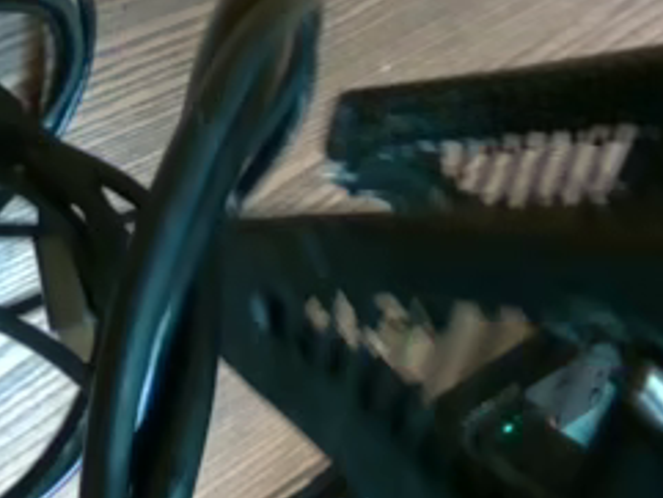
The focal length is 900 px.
The picture puts the spot at 191,26 at a depth of 278 millimetres.
Out of the spot at 507,279 and the spot at 485,59, closest to the camera is the spot at 507,279.
In the real scene, the spot at 485,59 and the spot at 507,279 are separated by 294 millimetres, point to point.
The estimated distance from the spot at 26,240 to the spot at 191,26 is 85 millimetres.
The straight-line distance between the spot at 372,144 and the spot at 625,485 is 96 millimetres.
The spot at 372,144 has a depth from the camera of 193 millimetres.
